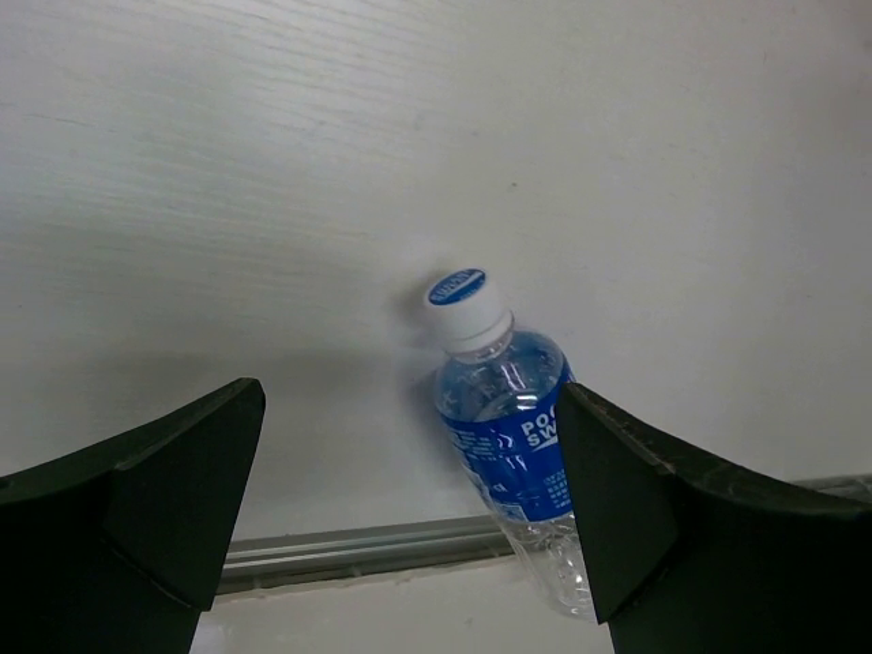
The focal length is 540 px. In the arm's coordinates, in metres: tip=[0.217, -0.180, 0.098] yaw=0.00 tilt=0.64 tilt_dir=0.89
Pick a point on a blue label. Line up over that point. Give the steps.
Blue label: at (512, 459)
Where the gripper would land: (326, 298)
Offset right in the picture ≈ 0.057 m
Offset up in the picture ≈ -0.061 m
Picture right, in the arm's axes = (cos(yaw), sin(yaw)) = (cos(0.00), sin(0.00)) = (1.000, 0.000)
Picture up, in the arm's axes = (-sin(yaw), cos(yaw)) = (0.000, 1.000)
Move = offset right × picture right + offset up × picture up = 0.057 × (1.000, 0.000) + (-0.061) × (0.000, 1.000) = (0.057, -0.061) m
Target = tip + move = (0.217, -0.180) + (0.057, -0.061) = (0.274, -0.241) m
Distance to move = √(0.057² + (-0.061)²) = 0.083 m
Lined up before moving (within 0.02 m)? 0.083 ≥ 0.02, so no
